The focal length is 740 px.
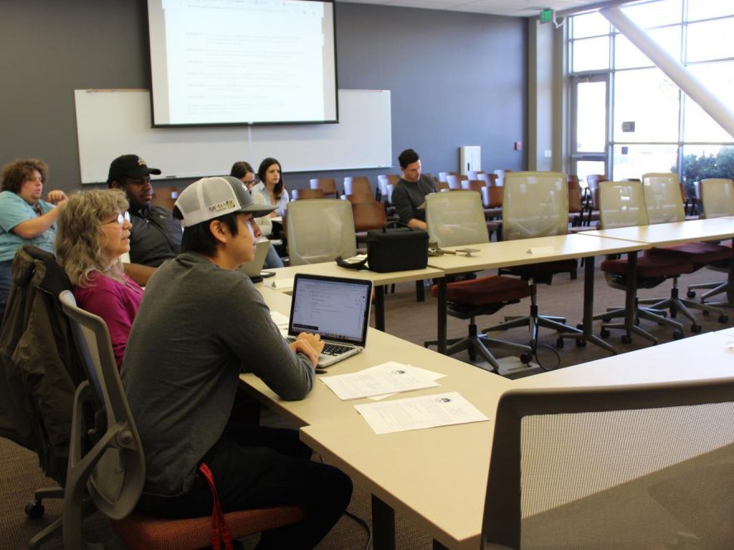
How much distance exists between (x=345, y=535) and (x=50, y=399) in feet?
3.67

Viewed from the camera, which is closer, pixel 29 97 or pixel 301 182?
pixel 29 97

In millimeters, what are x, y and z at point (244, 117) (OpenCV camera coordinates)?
(-1554, -1994, 9338)

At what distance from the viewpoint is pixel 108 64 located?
873 cm

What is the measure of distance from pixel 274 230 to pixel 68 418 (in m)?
4.55

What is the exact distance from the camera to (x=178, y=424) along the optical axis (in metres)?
1.77

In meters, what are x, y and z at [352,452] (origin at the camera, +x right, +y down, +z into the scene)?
(-0.03, 0.40, 1.64)

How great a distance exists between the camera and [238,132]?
372 inches

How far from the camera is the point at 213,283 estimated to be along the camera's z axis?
5.85 ft

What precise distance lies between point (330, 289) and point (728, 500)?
1625 millimetres

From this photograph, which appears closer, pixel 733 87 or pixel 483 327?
pixel 483 327

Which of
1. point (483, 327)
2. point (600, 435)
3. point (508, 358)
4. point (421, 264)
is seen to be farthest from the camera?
point (483, 327)

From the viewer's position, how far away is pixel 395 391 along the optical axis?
80.1 inches

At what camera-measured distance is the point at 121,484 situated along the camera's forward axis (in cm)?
181

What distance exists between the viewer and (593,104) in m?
12.0

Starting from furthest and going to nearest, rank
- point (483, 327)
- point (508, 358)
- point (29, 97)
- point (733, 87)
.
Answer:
point (733, 87)
point (29, 97)
point (483, 327)
point (508, 358)

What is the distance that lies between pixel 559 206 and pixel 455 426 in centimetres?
382

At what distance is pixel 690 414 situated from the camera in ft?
3.30

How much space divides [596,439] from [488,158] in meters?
11.2

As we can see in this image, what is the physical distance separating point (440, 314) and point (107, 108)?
6067 mm

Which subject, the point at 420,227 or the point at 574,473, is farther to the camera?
the point at 420,227

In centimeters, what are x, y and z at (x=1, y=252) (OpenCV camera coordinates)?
(-219, -14, 442)

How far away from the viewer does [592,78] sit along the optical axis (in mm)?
11881
